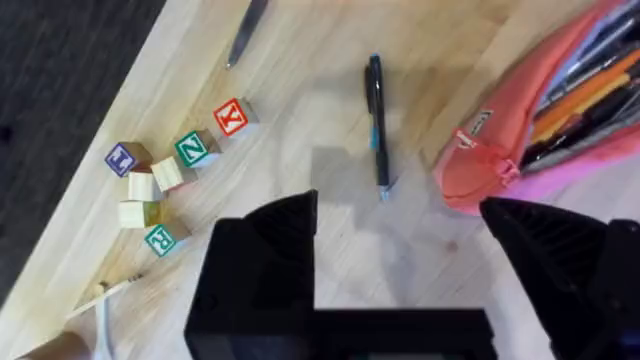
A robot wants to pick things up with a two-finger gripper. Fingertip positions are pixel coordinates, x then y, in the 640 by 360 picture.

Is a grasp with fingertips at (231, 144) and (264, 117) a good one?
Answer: Yes

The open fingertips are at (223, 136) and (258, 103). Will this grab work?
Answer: Yes

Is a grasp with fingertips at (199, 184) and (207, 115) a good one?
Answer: No

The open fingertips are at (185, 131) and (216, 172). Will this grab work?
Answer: Yes

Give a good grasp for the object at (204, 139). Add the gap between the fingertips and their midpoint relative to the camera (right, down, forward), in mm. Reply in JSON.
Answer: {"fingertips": [[176, 130], [230, 170]], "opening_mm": 76, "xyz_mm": [-125, -36, 399]}

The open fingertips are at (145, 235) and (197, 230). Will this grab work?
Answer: No

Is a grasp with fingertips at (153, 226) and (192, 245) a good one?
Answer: No

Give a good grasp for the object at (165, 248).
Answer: [[147, 250], [198, 216]]

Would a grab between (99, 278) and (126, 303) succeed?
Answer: Yes

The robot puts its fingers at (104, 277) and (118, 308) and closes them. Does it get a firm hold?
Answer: Yes

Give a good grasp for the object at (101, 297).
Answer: [[103, 282], [114, 305]]

